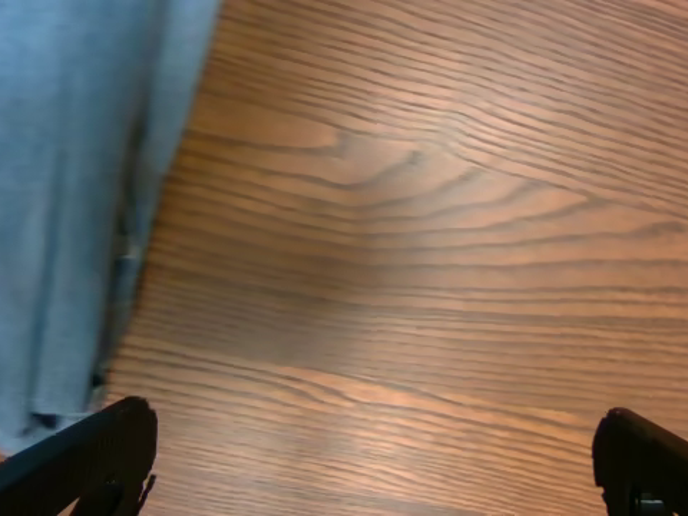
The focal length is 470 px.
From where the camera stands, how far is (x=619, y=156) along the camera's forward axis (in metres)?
0.222

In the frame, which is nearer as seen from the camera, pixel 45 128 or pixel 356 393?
pixel 45 128

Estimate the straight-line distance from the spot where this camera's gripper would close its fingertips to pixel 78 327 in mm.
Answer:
128

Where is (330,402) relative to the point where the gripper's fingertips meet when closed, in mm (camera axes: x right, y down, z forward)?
(-13, 44, 157)

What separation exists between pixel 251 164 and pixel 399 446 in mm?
171

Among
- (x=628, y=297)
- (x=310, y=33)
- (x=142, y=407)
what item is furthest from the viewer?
(x=628, y=297)

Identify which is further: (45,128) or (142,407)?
(45,128)

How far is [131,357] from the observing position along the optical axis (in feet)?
0.801

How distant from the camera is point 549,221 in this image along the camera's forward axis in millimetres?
229

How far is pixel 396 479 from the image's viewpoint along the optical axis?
264 mm

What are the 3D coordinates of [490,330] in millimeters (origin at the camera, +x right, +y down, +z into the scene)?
(79, 39, 243)

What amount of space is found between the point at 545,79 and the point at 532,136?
0.027 m

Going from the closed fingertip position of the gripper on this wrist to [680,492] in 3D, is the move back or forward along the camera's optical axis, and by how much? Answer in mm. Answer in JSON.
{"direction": "back", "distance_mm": 28}

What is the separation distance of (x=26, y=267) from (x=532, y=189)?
8.50 inches

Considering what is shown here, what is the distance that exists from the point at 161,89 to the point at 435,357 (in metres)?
0.181

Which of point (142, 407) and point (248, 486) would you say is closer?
point (142, 407)

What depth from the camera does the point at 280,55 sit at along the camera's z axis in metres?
0.210

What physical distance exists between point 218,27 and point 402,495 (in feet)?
0.857

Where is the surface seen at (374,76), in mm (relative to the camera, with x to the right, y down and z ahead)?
(14, -83, 213)

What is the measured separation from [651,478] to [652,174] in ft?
0.657

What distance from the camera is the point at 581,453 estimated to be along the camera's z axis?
10.32 inches

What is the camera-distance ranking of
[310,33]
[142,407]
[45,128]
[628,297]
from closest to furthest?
[142,407], [45,128], [310,33], [628,297]

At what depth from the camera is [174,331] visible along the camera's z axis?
0.791ft

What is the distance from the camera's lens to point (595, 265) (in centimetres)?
23.5

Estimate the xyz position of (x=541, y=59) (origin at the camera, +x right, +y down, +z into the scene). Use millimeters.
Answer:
(92, -93, 211)

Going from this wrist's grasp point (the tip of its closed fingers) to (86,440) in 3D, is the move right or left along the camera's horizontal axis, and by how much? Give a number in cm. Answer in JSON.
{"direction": "left", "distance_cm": 4.7}

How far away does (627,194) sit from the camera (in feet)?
0.742
